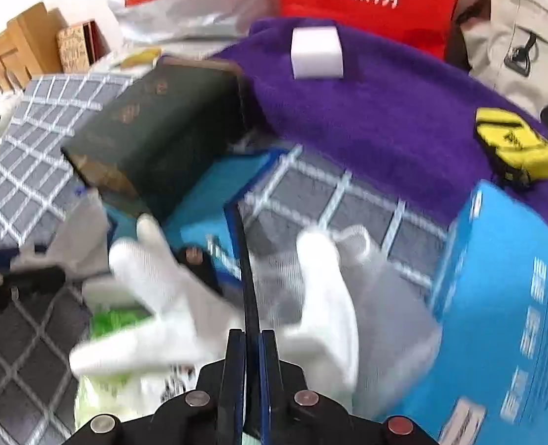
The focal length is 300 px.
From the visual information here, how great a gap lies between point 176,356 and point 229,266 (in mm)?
72

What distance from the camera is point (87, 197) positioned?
0.173m

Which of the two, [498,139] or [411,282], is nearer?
[411,282]

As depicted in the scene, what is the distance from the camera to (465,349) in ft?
0.301

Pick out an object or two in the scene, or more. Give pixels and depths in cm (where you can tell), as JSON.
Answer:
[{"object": "black strap", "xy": [247, 265]}, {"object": "white glove", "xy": [171, 314], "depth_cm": 11.6}]

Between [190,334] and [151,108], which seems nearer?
[190,334]

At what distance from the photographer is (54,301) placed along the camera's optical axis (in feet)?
0.521

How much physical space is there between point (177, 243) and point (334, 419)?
14.8 centimetres

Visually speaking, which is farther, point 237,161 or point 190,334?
point 237,161

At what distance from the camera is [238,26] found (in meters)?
0.352

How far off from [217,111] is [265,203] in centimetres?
7.1

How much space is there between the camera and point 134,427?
0.196 feet

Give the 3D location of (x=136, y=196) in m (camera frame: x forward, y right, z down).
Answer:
(0.164, -0.080, -0.017)

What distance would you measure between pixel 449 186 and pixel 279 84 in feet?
0.602

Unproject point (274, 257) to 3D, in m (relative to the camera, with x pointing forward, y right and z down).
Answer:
(0.177, 0.000, 0.021)

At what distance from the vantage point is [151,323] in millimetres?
115

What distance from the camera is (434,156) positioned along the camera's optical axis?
0.222 m

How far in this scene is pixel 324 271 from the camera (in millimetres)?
137
